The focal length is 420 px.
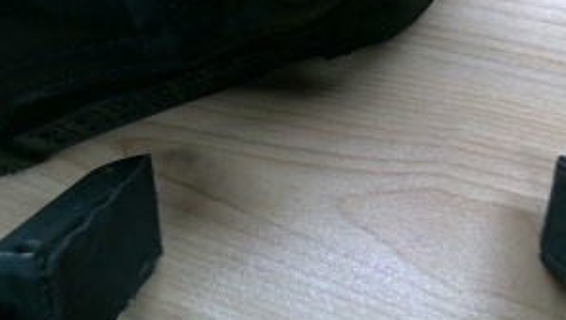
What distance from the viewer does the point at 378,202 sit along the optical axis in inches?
4.16

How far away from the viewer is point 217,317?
3.87 inches

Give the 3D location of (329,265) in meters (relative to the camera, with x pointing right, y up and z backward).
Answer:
(0.011, -0.025, -0.101)

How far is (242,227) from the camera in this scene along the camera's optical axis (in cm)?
10.6

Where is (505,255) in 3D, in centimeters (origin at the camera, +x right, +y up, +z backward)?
(5.3, -2.3, -9.7)

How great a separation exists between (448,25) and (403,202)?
2.36 inches

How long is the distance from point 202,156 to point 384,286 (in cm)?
5.8

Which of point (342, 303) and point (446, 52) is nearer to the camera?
point (342, 303)

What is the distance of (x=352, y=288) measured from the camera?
9.8 centimetres

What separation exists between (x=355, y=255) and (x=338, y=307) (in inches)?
0.50

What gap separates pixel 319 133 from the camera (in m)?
0.12

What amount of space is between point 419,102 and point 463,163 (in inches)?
0.83

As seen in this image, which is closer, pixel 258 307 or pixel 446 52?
pixel 258 307

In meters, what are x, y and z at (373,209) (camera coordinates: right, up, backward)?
(0.023, -0.013, -0.105)

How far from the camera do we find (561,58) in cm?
11.6

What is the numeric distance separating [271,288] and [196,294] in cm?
1.8

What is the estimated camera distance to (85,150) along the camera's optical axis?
0.394 feet

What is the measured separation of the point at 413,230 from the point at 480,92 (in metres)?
0.05

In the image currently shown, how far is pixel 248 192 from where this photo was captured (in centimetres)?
11.0

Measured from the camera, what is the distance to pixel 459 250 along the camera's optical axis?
0.10 m
